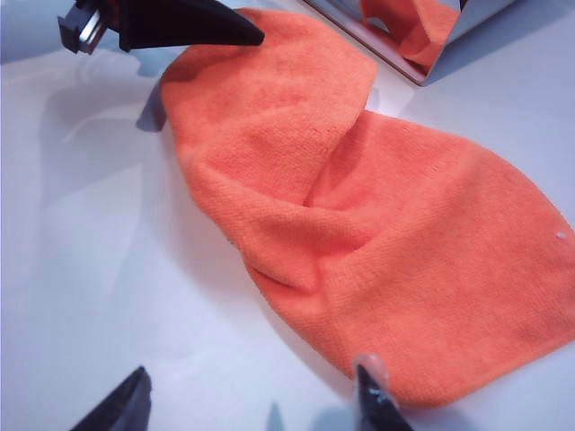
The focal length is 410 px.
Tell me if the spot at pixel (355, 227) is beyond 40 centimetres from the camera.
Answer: No
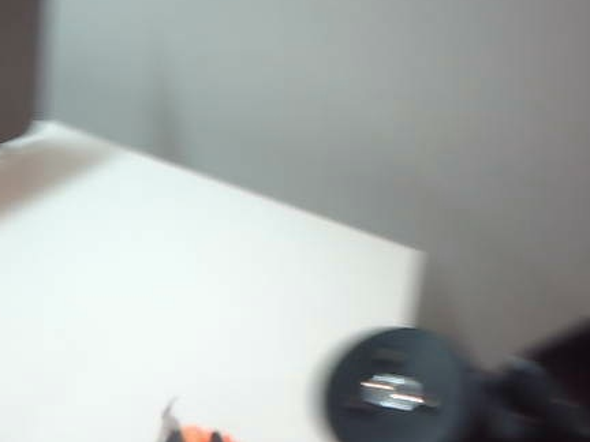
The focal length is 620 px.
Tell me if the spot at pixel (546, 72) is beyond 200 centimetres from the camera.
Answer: No
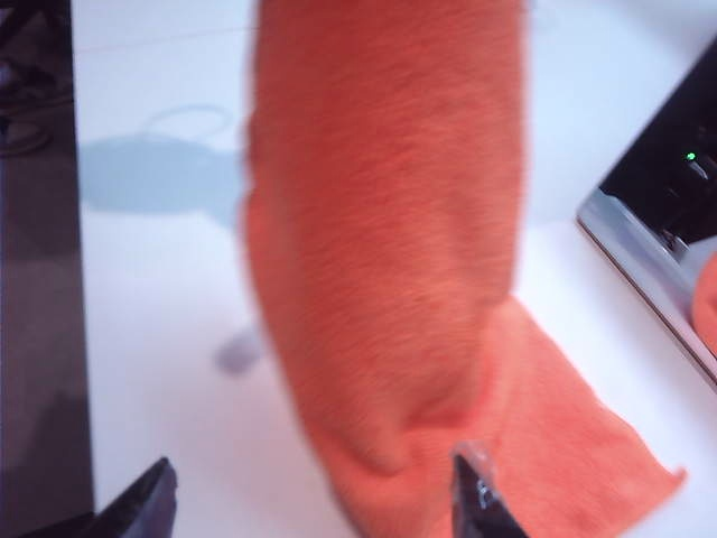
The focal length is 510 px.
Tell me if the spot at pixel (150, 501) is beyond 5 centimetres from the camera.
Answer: Yes
